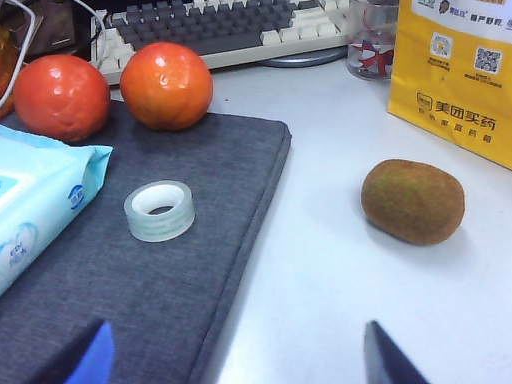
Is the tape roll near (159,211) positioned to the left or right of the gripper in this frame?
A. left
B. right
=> A
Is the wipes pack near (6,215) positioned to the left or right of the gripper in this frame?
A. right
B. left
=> B
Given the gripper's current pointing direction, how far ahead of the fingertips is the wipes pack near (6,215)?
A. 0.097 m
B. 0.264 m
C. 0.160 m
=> C
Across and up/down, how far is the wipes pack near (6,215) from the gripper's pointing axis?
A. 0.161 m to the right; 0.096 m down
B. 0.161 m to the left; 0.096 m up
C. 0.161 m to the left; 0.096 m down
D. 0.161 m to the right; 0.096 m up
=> C
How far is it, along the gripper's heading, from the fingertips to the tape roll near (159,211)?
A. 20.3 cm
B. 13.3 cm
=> A
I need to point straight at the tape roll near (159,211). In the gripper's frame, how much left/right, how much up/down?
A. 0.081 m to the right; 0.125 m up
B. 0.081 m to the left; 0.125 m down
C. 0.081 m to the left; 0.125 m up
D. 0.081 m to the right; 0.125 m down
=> B
